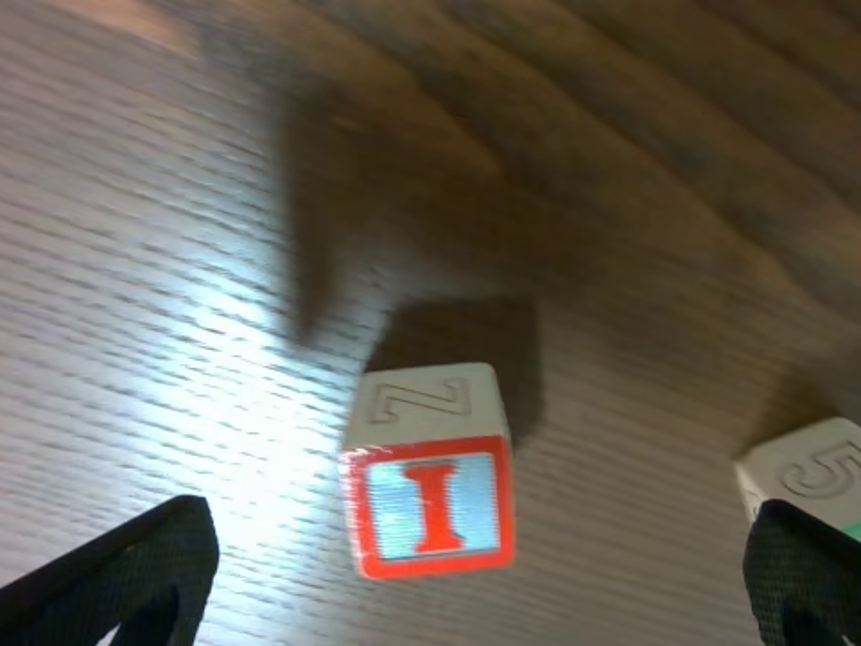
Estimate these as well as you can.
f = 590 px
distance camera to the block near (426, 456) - 10 centimeters
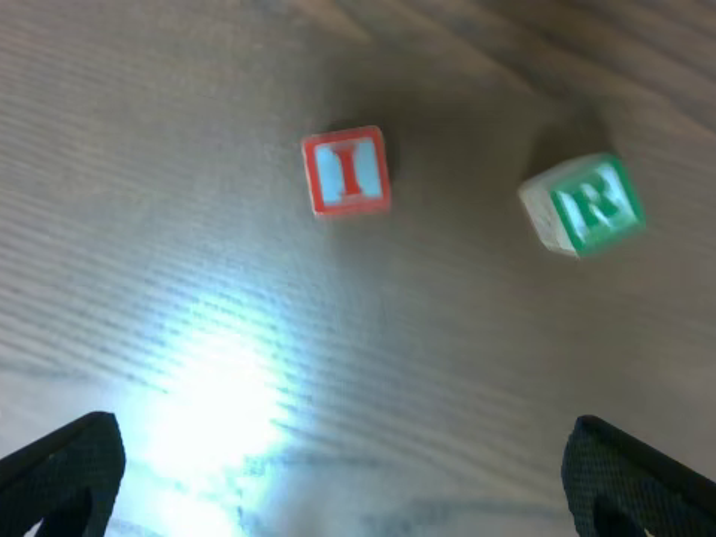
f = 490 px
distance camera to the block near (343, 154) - 18 centimeters
